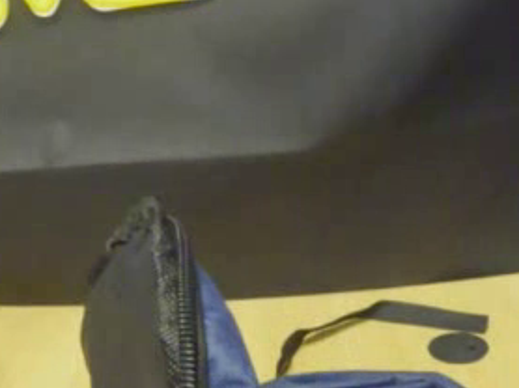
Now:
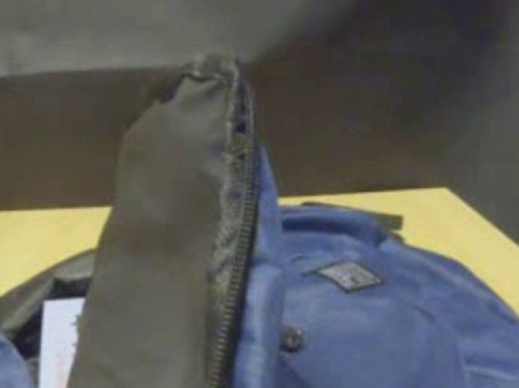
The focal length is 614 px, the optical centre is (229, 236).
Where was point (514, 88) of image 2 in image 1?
out of view
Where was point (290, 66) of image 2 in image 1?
[359, 146]
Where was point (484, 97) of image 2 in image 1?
out of view
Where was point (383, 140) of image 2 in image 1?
[469, 224]
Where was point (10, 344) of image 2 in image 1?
out of view
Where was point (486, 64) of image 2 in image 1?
out of view
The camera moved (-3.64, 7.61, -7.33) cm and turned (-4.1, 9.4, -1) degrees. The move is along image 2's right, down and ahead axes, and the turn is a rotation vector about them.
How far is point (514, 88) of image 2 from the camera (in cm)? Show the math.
Same point in image 1: out of view, so can't triangulate
Depth by eye ≈ 67.8 cm
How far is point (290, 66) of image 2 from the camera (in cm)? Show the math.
Same point in image 1: (359, 146)
Lens distortion: too large to triangulate
Depth by eye ≈ 67.5 cm
